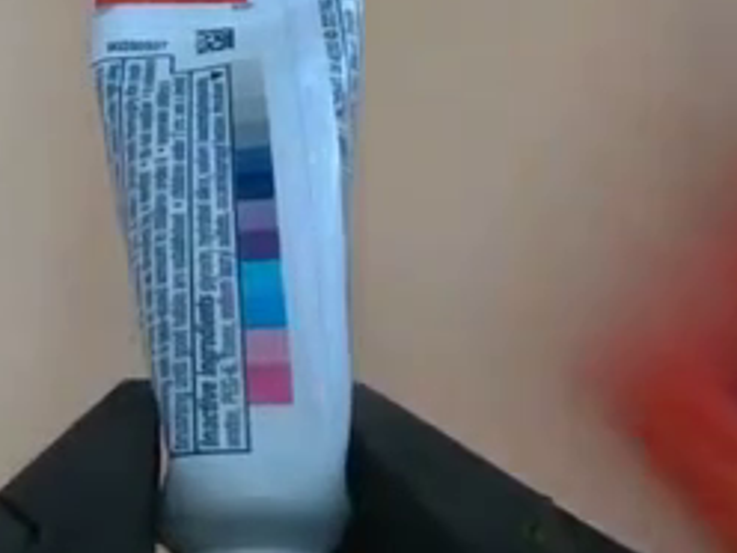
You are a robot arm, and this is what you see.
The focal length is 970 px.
For the small white toothpaste tube at (x=221, y=221) versus the surface at (x=572, y=111), the deeper object is the surface at (x=572, y=111).
For the surface at (x=465, y=539) versus the surface at (x=515, y=411), the deeper object is the surface at (x=515, y=411).
For the surface at (x=144, y=25) versus the surface at (x=390, y=13), the deeper object is the surface at (x=390, y=13).
The camera sees the surface at (x=735, y=173) at a depth of 24.9 cm.
distance from the surface at (x=545, y=182) to the small white toothpaste tube at (x=221, y=221) is roughly 15.6 cm
Looking through the camera, the surface at (x=545, y=182) is about 23.2 cm away.
From the surface at (x=390, y=13) to the surface at (x=735, y=173) it is 9.1 cm.
